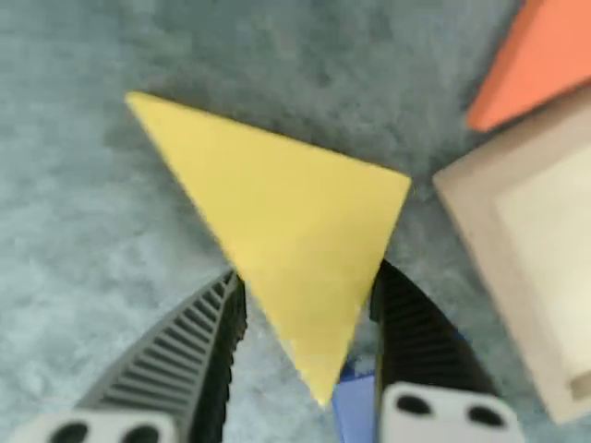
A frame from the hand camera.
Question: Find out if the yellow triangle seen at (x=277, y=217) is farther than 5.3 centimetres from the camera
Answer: yes

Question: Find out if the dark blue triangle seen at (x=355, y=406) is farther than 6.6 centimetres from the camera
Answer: yes

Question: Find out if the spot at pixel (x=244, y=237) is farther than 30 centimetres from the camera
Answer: no

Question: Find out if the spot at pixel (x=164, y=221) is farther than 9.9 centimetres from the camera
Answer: yes

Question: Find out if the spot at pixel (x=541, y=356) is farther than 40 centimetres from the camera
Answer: no

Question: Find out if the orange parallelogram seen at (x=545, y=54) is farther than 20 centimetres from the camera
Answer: no

